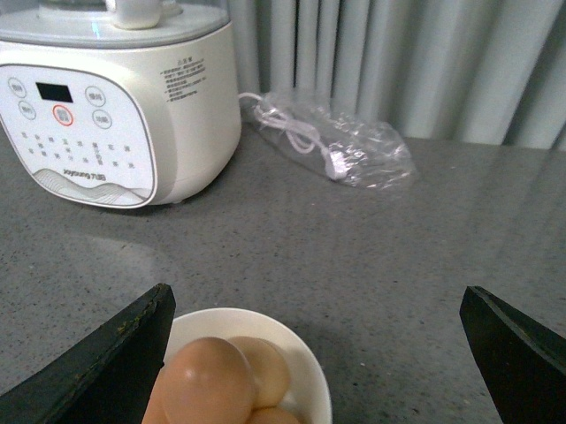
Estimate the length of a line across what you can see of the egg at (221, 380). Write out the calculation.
Physical size ≈ 4.1 cm
Opposite edges: (163, 380), (253, 380)
Size in pixels = 253 − 163 = 90 px
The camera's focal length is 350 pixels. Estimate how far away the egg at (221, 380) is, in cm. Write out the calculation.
Depth = focal length × physical size ÷ size in pixels = 350 × 4.1 ÷ 90 = 15.9 cm
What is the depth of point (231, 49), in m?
0.38
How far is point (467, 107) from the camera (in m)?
0.53
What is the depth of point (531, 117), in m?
0.52
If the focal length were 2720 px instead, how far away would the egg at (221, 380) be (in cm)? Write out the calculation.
Depth = focal length × physical size ÷ size in pixels = 2720 × 4.1 ÷ 90 = 123.9 cm
